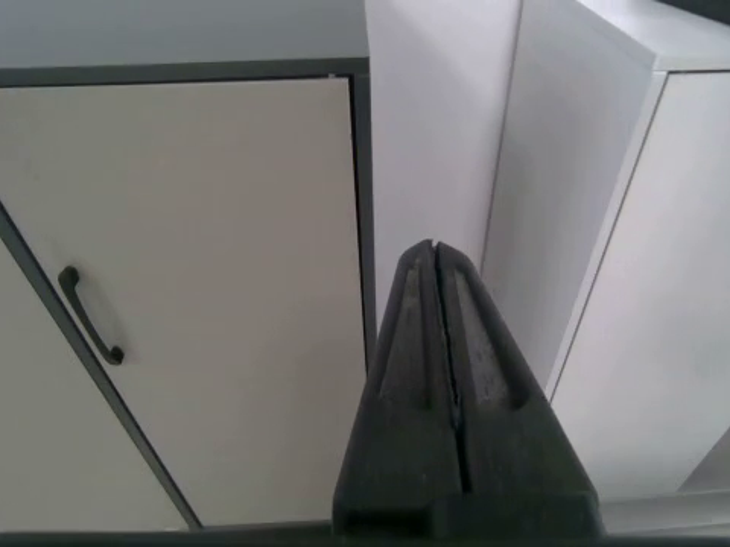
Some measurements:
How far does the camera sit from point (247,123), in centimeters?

34.0 cm

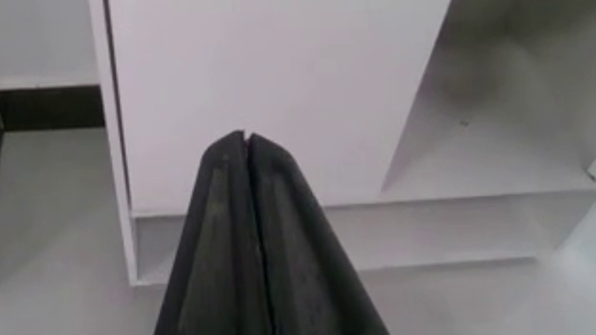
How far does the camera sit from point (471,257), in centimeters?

70.0 cm

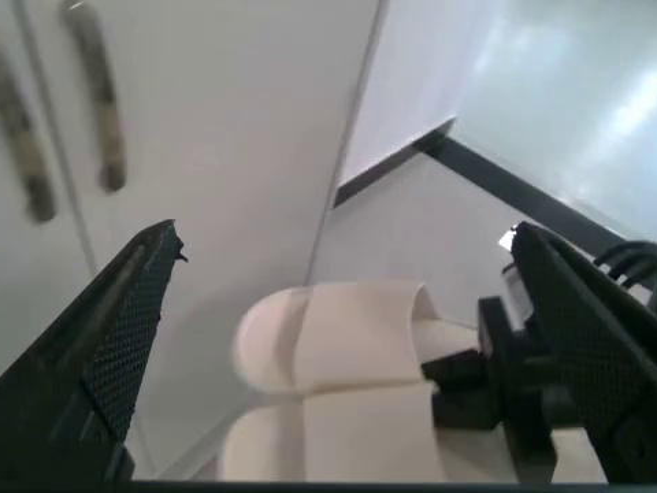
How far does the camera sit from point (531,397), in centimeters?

25.5 cm

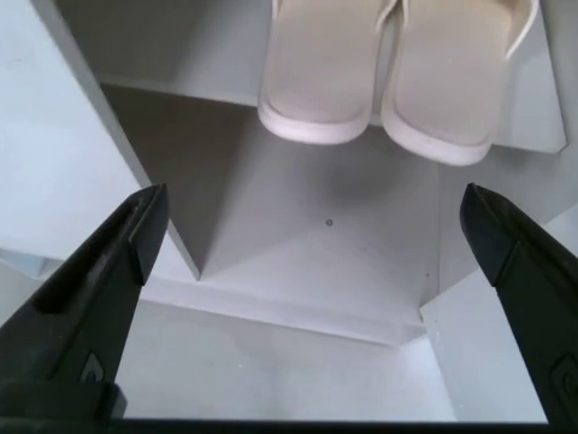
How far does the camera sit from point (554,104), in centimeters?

27.9 cm

